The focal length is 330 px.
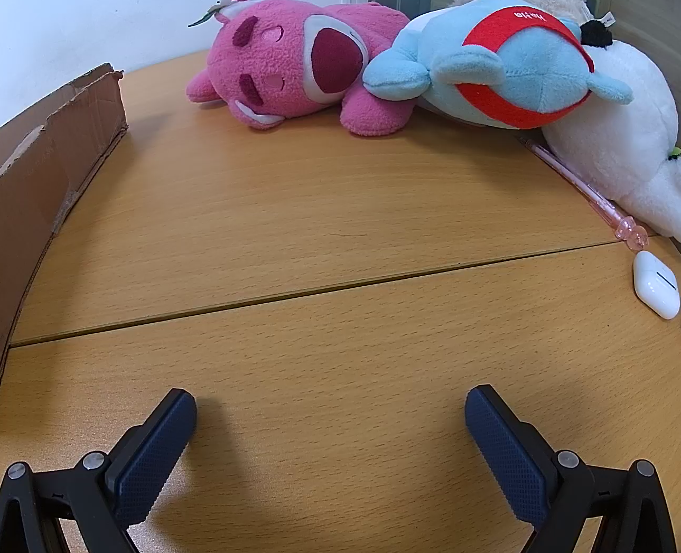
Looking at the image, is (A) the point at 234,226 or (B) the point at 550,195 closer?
(A) the point at 234,226

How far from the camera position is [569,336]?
129mm

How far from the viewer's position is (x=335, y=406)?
0.367 ft

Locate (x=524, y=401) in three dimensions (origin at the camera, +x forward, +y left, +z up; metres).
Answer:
(0.111, -0.076, -0.050)

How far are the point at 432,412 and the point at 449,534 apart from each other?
0.047 m

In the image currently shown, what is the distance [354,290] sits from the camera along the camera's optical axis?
0.474 ft

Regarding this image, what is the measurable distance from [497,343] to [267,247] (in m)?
0.117

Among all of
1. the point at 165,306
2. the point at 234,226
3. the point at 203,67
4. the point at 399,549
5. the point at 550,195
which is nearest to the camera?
the point at 399,549

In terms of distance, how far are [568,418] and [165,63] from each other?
82.9cm

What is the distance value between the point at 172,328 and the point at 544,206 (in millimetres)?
237

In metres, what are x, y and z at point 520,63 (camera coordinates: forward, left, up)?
(0.119, -0.090, 0.108)

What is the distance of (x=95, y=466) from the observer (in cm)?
5.6

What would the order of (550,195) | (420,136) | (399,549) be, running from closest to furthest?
(399,549) < (550,195) < (420,136)

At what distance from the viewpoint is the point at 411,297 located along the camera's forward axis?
0.143m

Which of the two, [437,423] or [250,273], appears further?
[250,273]

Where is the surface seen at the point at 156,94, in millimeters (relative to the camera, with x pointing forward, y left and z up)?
(355, 254, 261)

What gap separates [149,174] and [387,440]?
9.36 inches

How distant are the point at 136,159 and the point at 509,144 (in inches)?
12.77

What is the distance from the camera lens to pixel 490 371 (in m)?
0.120

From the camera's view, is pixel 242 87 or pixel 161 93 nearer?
pixel 242 87

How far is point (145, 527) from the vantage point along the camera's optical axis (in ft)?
0.249

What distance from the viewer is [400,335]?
13.1cm

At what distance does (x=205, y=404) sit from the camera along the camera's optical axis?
11.0cm
